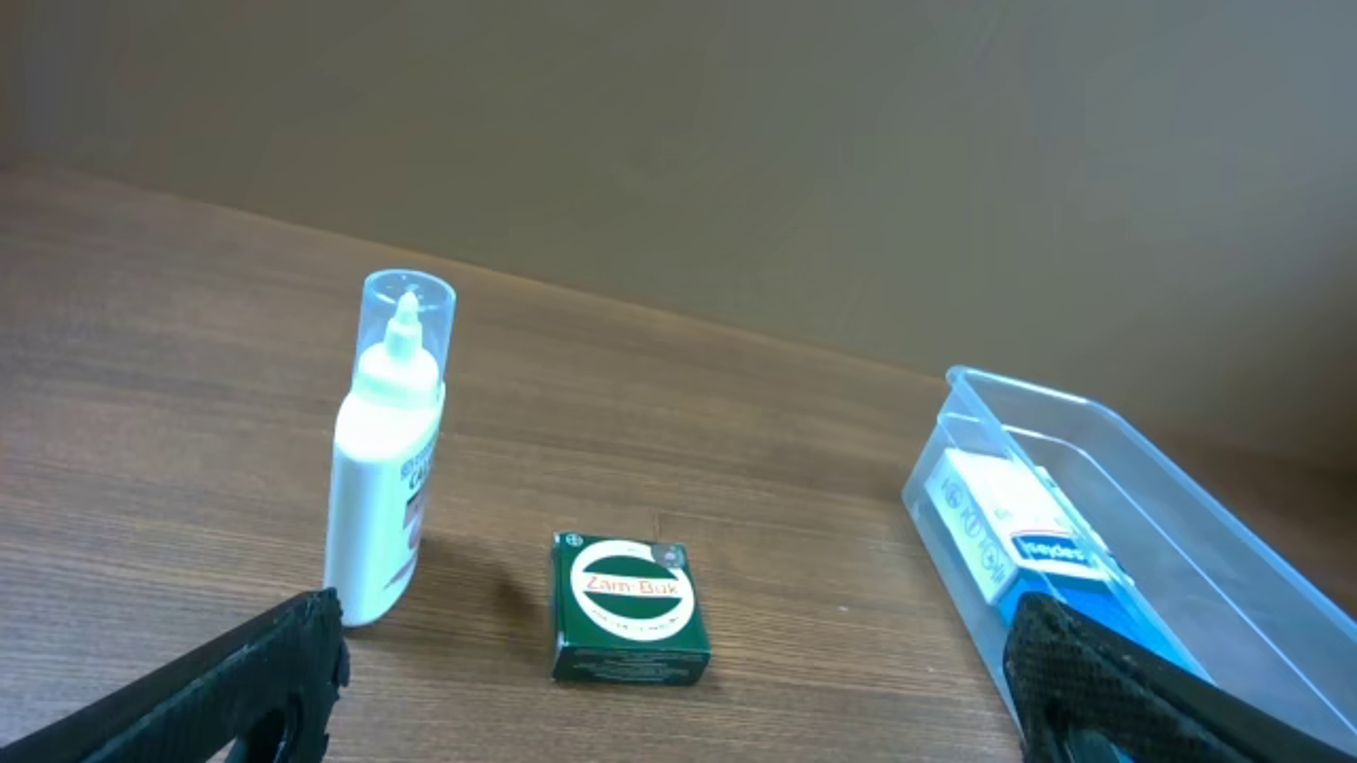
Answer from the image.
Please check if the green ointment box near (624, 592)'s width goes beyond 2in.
yes
